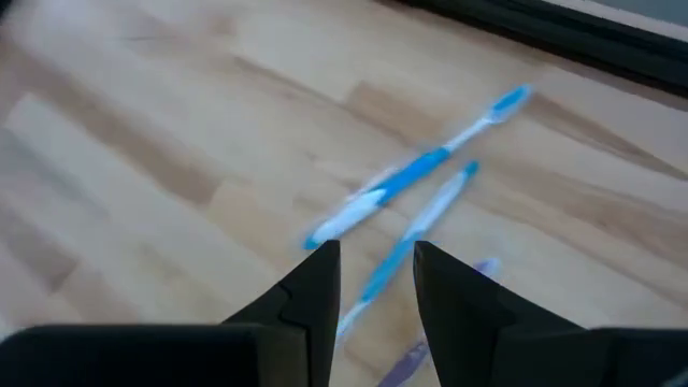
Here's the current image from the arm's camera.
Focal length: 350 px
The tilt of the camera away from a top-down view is 20 degrees.
